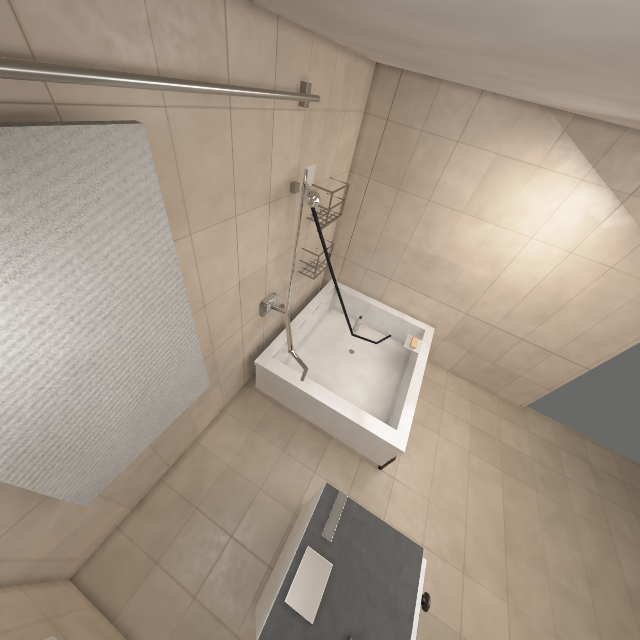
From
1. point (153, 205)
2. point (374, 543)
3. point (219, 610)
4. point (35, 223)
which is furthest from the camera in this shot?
point (219, 610)

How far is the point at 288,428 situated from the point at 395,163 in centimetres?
264.3

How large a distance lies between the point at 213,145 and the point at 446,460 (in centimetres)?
306.9

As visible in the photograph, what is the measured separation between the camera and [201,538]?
172.7 centimetres

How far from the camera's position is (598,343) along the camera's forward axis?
2.260 m

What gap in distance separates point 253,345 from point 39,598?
1751 millimetres

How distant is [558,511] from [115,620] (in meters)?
3.555

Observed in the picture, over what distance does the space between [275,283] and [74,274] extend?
1.510 meters

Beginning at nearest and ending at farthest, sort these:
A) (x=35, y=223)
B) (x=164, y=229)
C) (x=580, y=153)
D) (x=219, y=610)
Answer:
(x=35, y=223)
(x=164, y=229)
(x=219, y=610)
(x=580, y=153)

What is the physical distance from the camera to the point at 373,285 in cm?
302.2

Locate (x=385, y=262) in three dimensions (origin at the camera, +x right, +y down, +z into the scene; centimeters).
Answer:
(74.4, -65.3, 277.7)

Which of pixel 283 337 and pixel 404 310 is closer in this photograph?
pixel 283 337

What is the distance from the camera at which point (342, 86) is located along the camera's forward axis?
1632 millimetres

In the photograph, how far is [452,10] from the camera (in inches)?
17.52

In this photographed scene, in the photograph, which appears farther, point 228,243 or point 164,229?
point 228,243

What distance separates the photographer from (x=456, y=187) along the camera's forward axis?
208.9cm

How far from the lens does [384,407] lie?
2507 millimetres

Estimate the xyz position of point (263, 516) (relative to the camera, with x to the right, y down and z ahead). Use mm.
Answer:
(-433, 1505, 1874)

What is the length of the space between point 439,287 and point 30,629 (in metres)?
3.406

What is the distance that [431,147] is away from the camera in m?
2.015

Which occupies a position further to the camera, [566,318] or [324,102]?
[566,318]

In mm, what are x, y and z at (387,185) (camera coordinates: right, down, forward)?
(641, -1278, 2323)

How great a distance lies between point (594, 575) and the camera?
2018 millimetres
